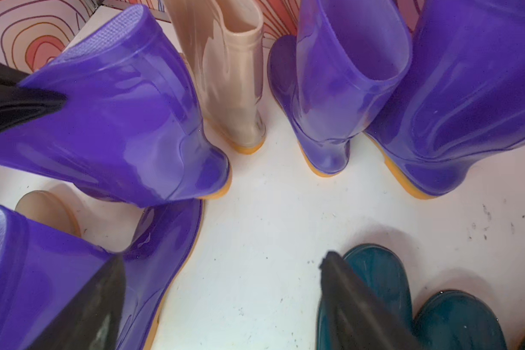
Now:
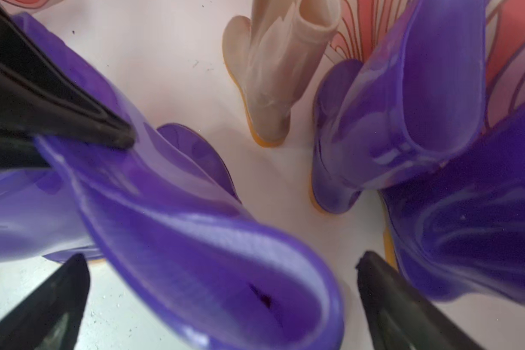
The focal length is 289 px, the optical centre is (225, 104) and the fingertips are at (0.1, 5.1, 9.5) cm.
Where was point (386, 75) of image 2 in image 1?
[320, 36]
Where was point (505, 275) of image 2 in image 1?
[487, 136]
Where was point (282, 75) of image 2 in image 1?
[237, 84]
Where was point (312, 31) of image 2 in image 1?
[246, 38]
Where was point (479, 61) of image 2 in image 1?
out of view
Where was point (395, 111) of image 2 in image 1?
[342, 61]
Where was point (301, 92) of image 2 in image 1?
[260, 89]
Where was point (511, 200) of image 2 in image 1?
[459, 75]
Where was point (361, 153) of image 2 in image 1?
[334, 109]
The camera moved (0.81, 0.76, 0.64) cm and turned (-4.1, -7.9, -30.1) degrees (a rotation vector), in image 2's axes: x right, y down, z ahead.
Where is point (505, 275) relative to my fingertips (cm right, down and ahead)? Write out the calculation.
Same point in image 1: (487, 136)
Lens distortion: small
Corrected for the turn = (487, 136) rotated by (4.1, 7.9, 30.1) degrees = (505, 271)
Shift in y = 271 - 275 = -4 px, too small to triangulate
Depth by eye ~ 21.8 cm
Right of the camera ~ 21.2 cm
Down from the camera ~ 12.1 cm
From the fingertips = (right, down, depth) - fingertips = (21.2, 12.1, 21.8) - (0.1, 5.1, 9.5) = (21.1, 7.0, 12.3) cm
Would the fingertips close on that exact spot? no
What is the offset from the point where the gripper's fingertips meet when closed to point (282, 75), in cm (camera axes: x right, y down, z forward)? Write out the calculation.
Same point in image 1: (237, 84)
Lens distortion: small
Corrected for the turn = (237, 84) rotated by (4.1, 7.9, 30.1) degrees = (290, 83)
Shift in x = 290 - 282 = 8 px, too small to triangulate
Depth by eye ~ 28.7 cm
Right of the camera ~ 5.6 cm
Down from the camera ~ -2.7 cm
From the fingertips = (right, down, depth) - fingertips = (5.6, -2.7, 28.7) - (0.1, 5.1, 9.5) = (5.5, -7.8, 19.2) cm
Would the fingertips close on that exact spot? no
